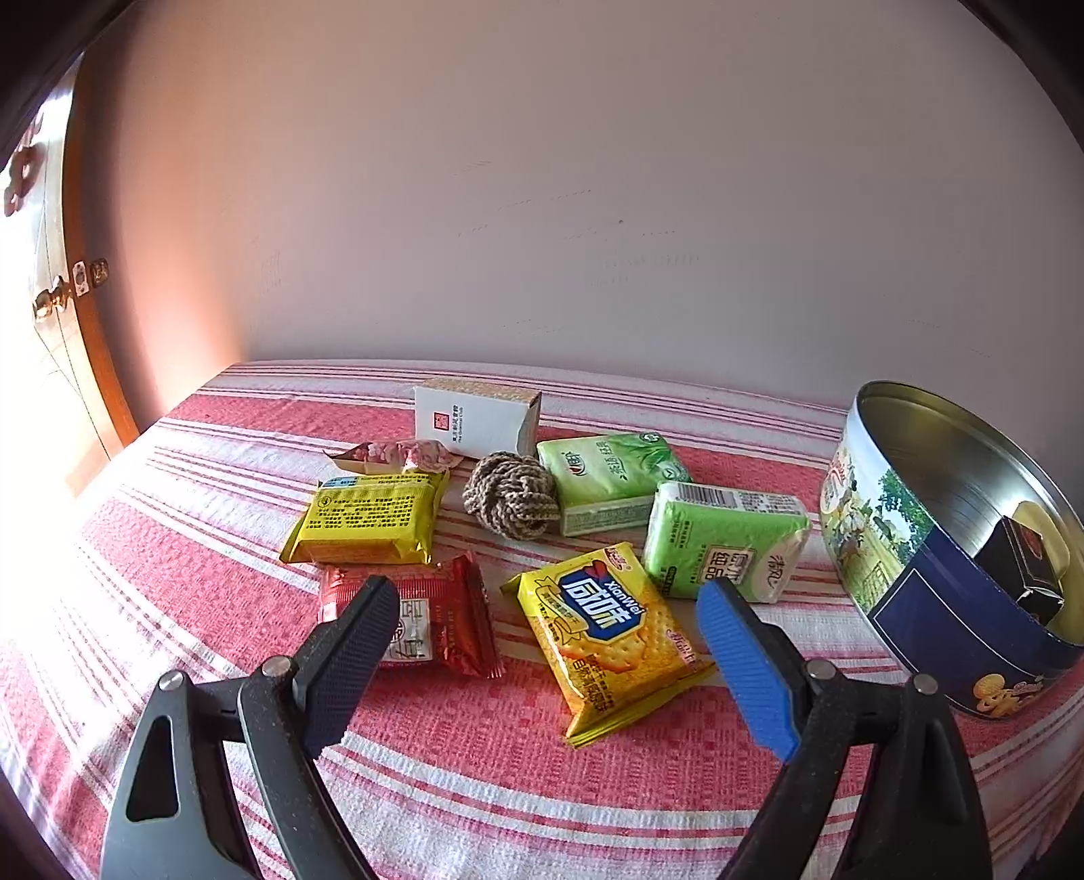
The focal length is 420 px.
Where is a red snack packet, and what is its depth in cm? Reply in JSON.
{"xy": [446, 627], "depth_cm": 14.0}
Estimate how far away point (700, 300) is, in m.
0.32
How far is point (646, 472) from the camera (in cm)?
20.5
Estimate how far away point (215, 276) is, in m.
0.38
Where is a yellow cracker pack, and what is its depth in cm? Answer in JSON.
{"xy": [618, 655], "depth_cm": 13.1}
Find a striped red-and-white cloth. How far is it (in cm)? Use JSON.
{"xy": [449, 777], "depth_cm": 11.1}
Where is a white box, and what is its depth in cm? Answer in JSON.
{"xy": [475, 420], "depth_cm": 24.4}
